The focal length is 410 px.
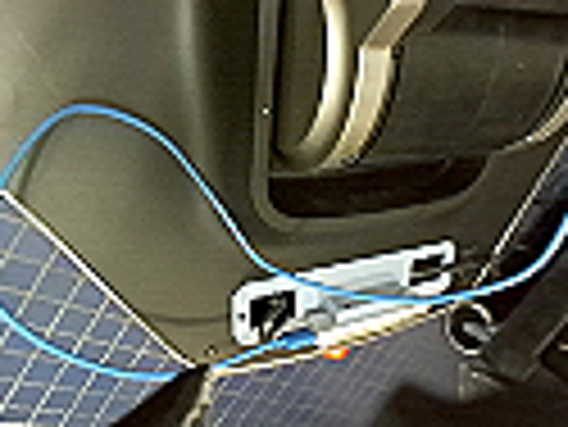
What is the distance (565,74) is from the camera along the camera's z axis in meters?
0.236

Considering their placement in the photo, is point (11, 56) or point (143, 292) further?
point (143, 292)

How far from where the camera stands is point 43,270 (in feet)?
1.824

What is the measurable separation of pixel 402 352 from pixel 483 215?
0.735m

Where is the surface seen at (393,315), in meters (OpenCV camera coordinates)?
(0.090, 0.085, 0.338)

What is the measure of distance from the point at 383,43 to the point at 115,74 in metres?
0.145

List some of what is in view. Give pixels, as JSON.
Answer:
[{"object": "blue cable", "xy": [74, 111]}]

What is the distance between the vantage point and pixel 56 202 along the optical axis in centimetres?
23.0

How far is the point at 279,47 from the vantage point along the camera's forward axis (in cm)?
21.7

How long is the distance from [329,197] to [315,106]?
0.396ft

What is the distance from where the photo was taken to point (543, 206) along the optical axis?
1.039 m

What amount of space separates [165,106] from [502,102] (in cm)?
18.9

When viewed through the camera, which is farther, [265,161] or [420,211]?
[420,211]

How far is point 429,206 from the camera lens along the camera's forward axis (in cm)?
32.0

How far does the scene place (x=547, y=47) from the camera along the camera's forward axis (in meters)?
0.225

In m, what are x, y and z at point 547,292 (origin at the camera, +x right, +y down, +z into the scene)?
(0.579, 0.176, 0.907)

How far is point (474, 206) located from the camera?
0.386m

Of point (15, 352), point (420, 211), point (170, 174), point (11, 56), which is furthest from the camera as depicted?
point (15, 352)
